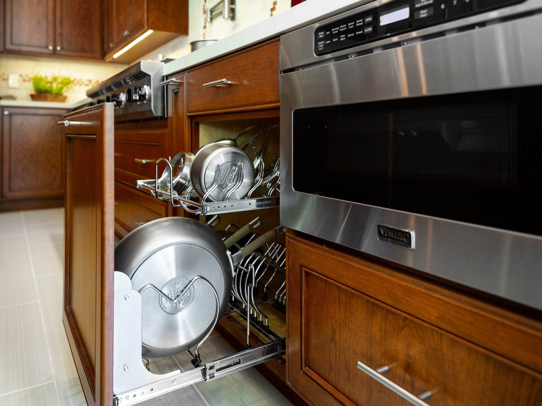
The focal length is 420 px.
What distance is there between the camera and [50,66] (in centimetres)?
425

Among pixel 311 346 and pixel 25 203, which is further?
pixel 25 203

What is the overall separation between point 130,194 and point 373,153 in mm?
1725

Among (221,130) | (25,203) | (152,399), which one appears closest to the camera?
(152,399)

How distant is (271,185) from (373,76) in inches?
25.5

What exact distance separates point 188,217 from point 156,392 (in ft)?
1.87

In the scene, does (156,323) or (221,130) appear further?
(221,130)

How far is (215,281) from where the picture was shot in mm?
1025

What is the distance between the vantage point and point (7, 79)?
4.10 m

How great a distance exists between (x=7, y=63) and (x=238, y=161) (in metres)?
4.08

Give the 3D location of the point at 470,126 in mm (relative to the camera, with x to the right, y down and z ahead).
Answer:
(270, -103, 580)

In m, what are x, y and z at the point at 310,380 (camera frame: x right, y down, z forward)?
(0.08, 0.37, 0.89)

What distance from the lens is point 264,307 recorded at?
4.69ft

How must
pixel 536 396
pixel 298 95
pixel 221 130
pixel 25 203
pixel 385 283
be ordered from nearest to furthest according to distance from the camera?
pixel 536 396
pixel 385 283
pixel 298 95
pixel 221 130
pixel 25 203

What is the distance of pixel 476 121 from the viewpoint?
1.88ft

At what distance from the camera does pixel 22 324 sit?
1497mm

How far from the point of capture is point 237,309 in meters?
1.31

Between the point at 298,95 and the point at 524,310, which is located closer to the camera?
the point at 524,310

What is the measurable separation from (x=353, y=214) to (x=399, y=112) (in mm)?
194

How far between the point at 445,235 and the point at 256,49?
0.70m

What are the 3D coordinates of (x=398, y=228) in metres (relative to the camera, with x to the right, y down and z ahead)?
(0.20, 0.04, 0.68)

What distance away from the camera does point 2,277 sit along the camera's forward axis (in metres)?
1.98

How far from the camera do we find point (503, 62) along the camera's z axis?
517mm
